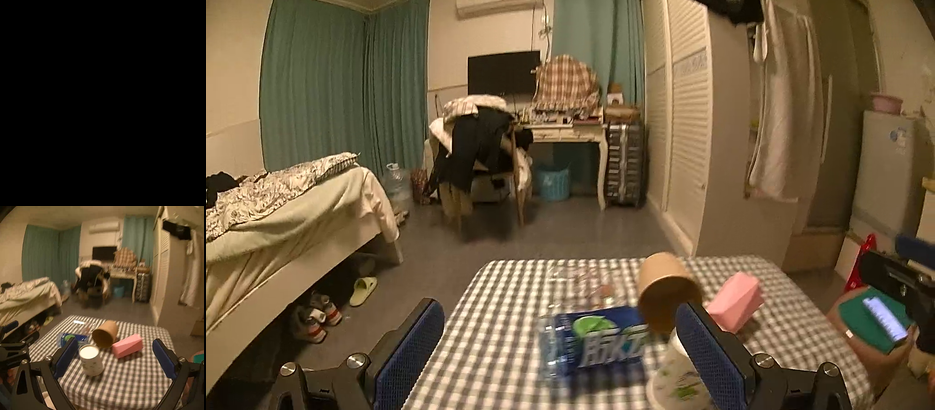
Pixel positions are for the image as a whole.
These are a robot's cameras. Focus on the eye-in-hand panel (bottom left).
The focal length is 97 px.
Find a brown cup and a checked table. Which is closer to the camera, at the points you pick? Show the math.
Brown cup: pixel (105, 336), depth ≈ 38.3 cm
Checked table: pixel (131, 381), depth ≈ 21.7 cm
Compare the depths: 21.7 < 38.3
Closer to the camera: checked table
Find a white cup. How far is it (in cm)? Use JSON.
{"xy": [91, 360], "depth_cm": 21.1}
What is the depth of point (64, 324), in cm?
46.2
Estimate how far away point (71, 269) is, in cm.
286.2
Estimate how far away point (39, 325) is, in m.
1.186
